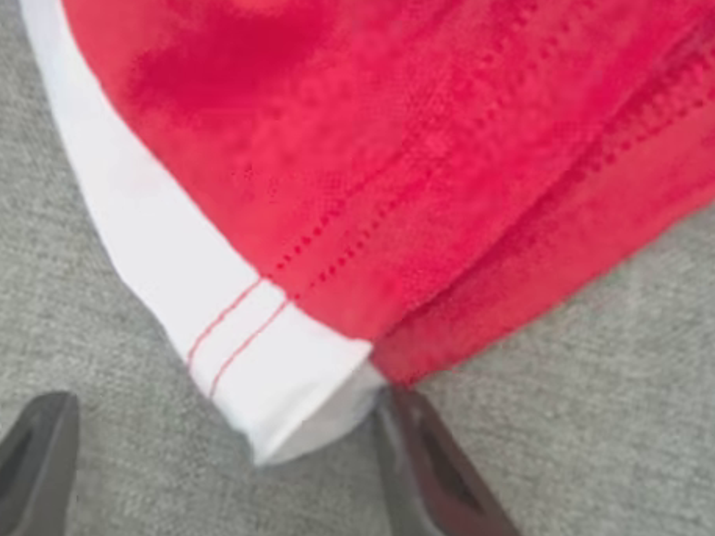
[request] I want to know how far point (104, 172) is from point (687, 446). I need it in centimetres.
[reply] 8.4 centimetres.
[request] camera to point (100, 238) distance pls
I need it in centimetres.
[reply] 10.5 centimetres.
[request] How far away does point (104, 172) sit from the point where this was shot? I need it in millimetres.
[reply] 104 millimetres.
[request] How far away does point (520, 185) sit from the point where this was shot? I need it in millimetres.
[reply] 107 millimetres.
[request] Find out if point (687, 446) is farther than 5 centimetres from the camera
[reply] Yes.
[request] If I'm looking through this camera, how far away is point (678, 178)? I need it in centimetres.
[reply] 10.9 centimetres.
